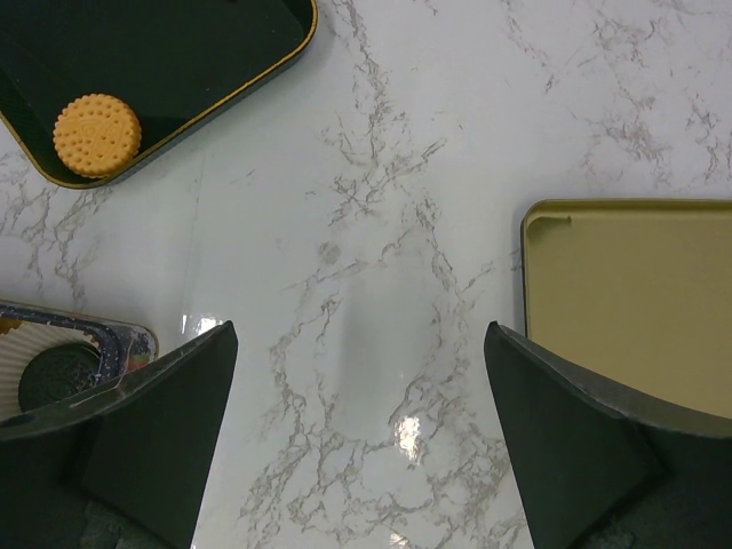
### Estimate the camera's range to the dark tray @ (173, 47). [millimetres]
271 millimetres

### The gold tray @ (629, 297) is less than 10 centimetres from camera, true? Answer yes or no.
no

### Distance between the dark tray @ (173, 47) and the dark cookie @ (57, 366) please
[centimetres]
19.7 centimetres

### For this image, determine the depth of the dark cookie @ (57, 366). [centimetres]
23.1 centimetres

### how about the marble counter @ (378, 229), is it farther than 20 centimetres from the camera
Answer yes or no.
yes

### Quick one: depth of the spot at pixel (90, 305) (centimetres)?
25.4 centimetres

